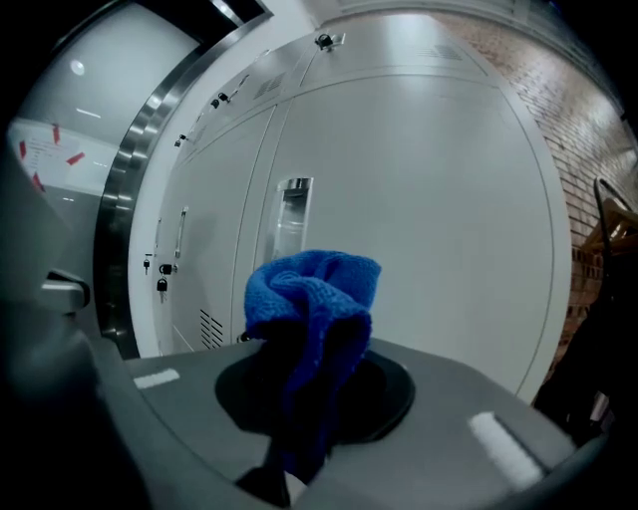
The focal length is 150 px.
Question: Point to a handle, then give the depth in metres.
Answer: <292, 217>, 0.129 m

